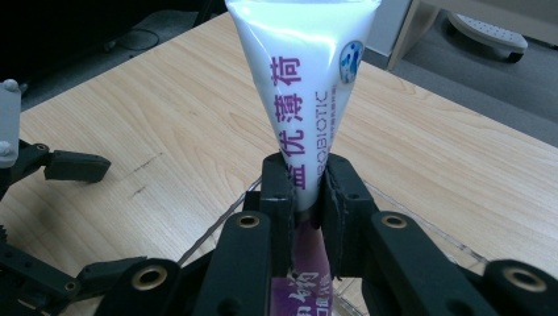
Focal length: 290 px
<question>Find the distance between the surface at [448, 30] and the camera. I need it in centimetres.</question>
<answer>around 157.0 cm</answer>
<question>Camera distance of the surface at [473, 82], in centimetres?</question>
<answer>around 129.7 cm</answer>
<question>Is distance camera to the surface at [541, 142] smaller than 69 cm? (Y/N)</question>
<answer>Y</answer>
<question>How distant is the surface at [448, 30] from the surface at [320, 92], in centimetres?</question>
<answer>around 189.1 cm</answer>
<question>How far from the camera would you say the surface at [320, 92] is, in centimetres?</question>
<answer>around 7.0 cm</answer>
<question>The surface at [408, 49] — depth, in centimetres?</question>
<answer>around 141.9 cm</answer>
